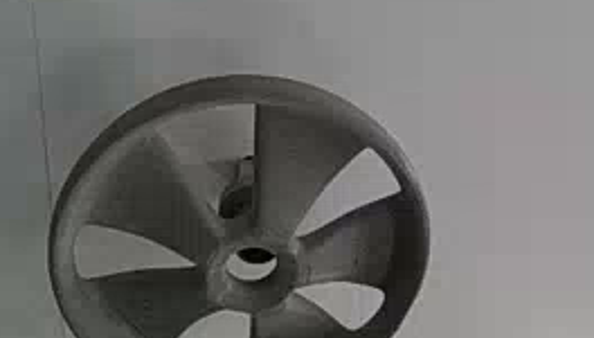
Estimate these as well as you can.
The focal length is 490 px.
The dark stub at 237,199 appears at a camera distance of 42 cm.
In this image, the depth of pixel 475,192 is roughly 53 cm.
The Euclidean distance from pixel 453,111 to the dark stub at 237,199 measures 23 cm.
